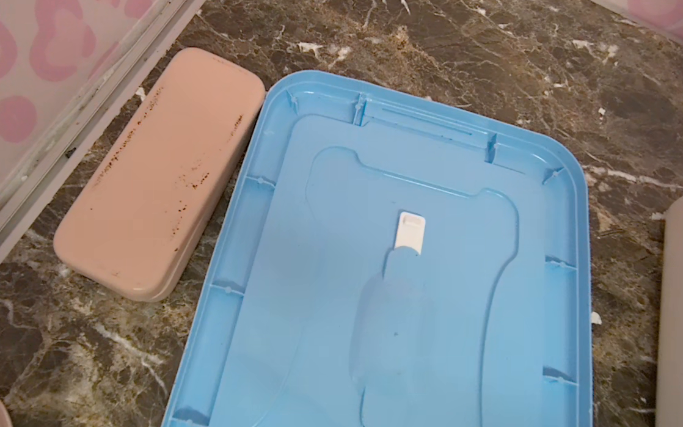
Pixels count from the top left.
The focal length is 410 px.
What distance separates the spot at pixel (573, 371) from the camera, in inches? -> The camera is 10.7 inches from the spot at pixel (573, 371).
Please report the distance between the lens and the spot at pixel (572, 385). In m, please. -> The camera is 0.267 metres from the spot at pixel (572, 385).
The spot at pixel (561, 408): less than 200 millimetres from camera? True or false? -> False.
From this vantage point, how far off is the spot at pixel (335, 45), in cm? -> Roughly 35.7 centimetres from the viewpoint.
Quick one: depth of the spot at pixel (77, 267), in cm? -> Approximately 22.3 centimetres.
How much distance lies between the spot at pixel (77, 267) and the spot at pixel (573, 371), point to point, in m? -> Looks like 0.313 metres.
